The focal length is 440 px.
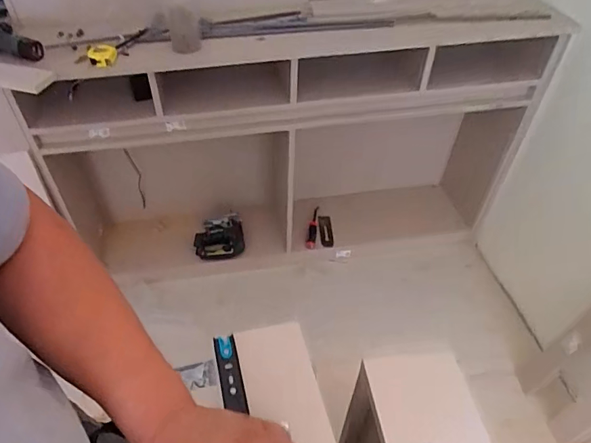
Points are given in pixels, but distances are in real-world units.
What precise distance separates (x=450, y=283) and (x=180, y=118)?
4.032 ft

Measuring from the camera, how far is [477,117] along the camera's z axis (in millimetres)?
1662

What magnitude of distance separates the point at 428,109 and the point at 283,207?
624 millimetres

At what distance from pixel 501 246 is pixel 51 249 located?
182.7cm

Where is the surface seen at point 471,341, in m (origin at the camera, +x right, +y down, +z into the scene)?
(0.682, 0.472, 1.795)

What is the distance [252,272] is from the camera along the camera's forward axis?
1.798 metres

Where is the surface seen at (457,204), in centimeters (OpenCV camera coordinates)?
(65.8, -6.3, 190.7)

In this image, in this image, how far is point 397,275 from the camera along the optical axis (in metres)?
1.845

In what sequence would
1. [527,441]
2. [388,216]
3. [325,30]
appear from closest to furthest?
[325,30] → [527,441] → [388,216]

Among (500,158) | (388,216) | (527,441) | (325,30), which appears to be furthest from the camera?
(388,216)

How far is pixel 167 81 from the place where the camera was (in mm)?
1264

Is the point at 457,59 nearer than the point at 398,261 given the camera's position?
Yes

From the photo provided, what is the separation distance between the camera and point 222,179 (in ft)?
5.820

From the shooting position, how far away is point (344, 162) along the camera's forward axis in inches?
68.20

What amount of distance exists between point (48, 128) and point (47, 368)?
3.654 feet

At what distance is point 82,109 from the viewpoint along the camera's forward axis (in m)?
1.291

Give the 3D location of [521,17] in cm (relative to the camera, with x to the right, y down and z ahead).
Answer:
(64.9, -58.7, 140.3)

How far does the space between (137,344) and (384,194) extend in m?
1.707

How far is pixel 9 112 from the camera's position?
4.101 feet

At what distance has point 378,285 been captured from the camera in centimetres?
185.4

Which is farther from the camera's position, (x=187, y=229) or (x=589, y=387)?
(x=187, y=229)

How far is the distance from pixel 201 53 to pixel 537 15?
987mm
